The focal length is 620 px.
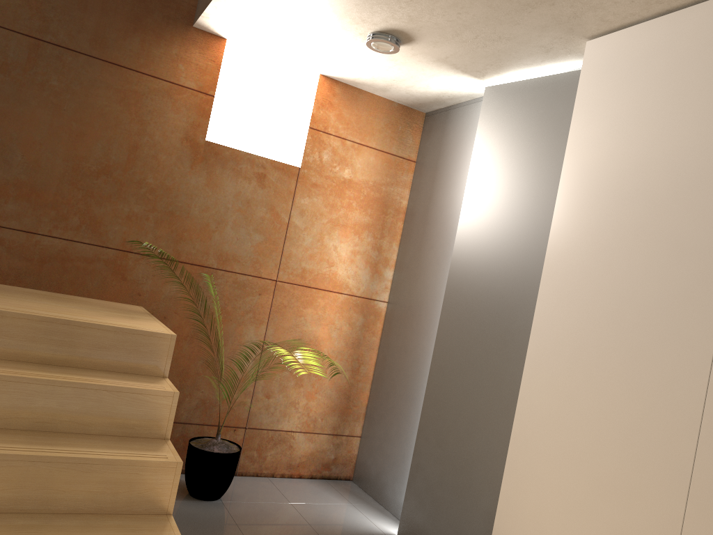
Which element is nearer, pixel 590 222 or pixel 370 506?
pixel 590 222

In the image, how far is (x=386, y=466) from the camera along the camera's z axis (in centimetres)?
379

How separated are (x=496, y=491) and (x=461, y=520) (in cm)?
27

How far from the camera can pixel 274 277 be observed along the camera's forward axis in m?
3.79

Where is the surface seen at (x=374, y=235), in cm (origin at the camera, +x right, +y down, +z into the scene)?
(12, -21, 409)

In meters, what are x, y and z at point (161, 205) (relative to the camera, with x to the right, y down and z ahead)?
(-1.09, -0.35, 3.46)

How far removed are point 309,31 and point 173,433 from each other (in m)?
2.36

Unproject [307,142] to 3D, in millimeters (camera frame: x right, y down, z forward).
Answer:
(-305, -776, 3834)

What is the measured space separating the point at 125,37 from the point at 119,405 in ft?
6.83

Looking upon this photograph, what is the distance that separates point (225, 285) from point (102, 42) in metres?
1.47

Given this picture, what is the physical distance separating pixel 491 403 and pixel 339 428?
4.47 ft

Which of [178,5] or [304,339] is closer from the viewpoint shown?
[178,5]

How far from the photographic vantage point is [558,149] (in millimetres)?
2960

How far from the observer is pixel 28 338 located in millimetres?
2312

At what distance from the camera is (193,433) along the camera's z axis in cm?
362

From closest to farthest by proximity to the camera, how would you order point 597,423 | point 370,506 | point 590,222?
point 597,423 < point 590,222 < point 370,506

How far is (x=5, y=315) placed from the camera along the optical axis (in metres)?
2.27

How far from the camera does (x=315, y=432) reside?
3980mm

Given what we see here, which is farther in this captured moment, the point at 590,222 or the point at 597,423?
the point at 590,222

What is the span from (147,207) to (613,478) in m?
2.64

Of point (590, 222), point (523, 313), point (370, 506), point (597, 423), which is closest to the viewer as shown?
point (597, 423)

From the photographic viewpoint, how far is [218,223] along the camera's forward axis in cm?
361

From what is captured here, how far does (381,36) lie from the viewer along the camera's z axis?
10.00 feet
